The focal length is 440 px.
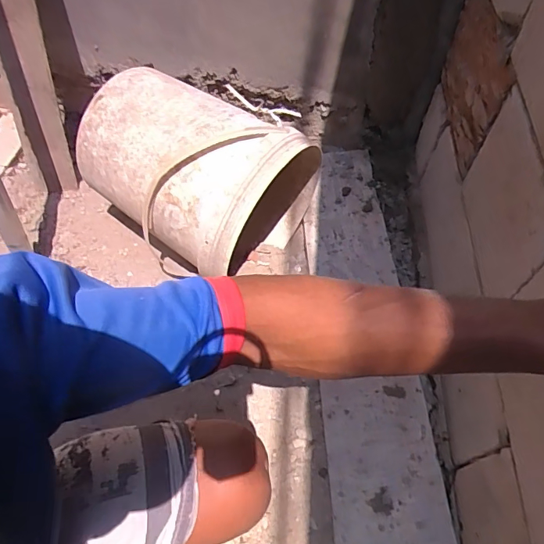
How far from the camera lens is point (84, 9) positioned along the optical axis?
108.2cm

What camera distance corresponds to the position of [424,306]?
0.960 ft

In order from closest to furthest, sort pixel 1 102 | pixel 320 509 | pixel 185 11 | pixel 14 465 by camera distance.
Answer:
1. pixel 14 465
2. pixel 320 509
3. pixel 185 11
4. pixel 1 102

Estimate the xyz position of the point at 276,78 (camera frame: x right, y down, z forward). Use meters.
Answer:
(0.010, -0.468, 1.068)

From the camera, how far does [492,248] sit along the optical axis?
0.673 metres

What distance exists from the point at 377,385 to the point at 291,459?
0.196 metres

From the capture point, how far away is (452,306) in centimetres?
28.5

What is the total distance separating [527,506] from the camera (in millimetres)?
490

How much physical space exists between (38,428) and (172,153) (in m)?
0.526

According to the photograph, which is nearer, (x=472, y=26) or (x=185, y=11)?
(x=472, y=26)

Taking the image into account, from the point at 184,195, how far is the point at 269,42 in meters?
0.485

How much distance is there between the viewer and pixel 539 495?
47.5 cm

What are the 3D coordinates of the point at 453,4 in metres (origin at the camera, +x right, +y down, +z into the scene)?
(0.324, -0.478, 0.788)

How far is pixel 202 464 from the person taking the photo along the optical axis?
0.407 metres

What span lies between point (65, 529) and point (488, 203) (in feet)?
2.207

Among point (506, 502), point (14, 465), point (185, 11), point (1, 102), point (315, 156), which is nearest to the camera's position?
point (14, 465)

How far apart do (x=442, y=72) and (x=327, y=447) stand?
0.734m

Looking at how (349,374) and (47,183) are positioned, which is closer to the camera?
(349,374)

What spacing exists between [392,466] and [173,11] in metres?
1.047

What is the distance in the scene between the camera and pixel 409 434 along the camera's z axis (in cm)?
71.8

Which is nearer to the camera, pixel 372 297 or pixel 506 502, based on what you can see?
pixel 372 297

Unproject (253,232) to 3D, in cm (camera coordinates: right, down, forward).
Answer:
(-4.2, -8.9, 100.1)

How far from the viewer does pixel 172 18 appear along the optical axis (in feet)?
3.395
